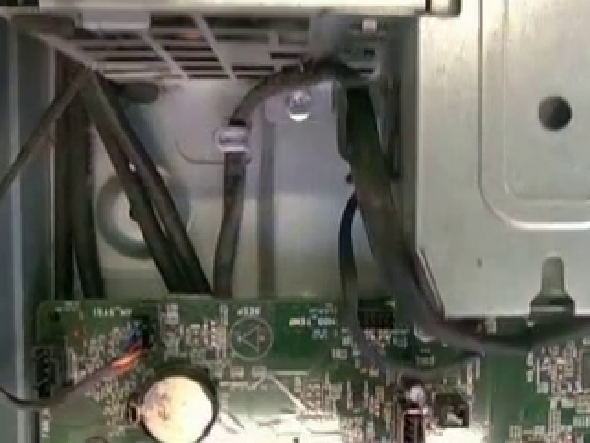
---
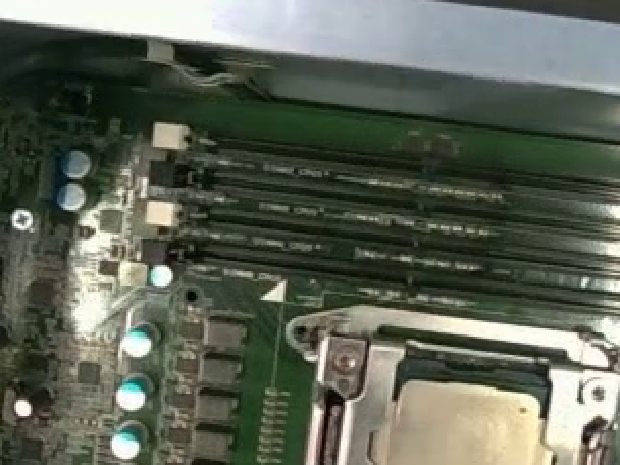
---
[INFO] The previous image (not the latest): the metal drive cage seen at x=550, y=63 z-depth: 12 cm
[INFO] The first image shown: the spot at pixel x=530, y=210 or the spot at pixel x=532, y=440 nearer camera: the spot at pixel x=530, y=210
